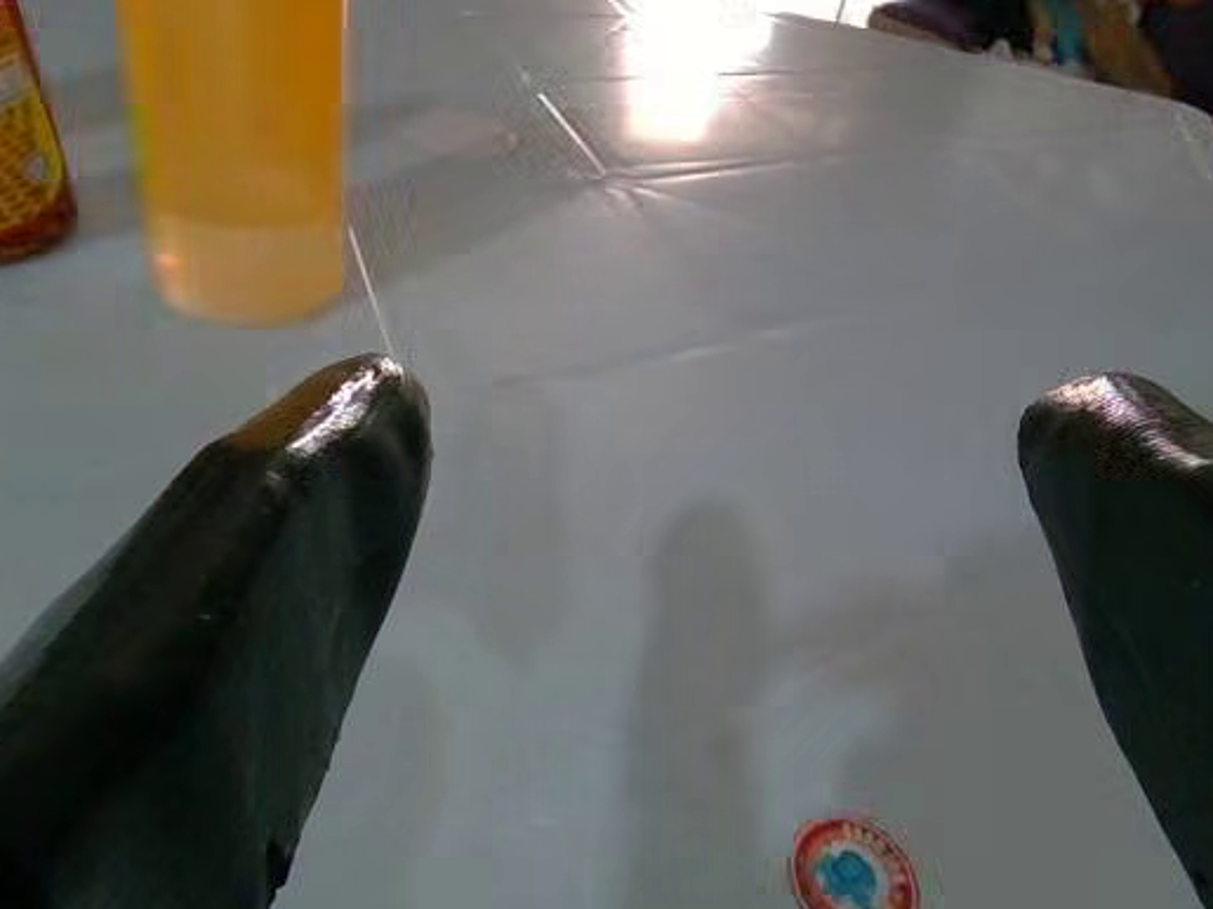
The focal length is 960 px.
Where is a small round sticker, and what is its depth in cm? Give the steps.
Position in the image: (853, 877)
Edge pixels: (792, 874), (915, 874)
Size in the image = 915 - 792 = 123 px
Physical size: about 2.1 cm
Depth = focal length * physical size / size in the image = 960 * 2.1 / 123 = 16.4 cm
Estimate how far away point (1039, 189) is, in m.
0.47
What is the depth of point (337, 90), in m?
0.24
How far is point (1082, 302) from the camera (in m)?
0.36
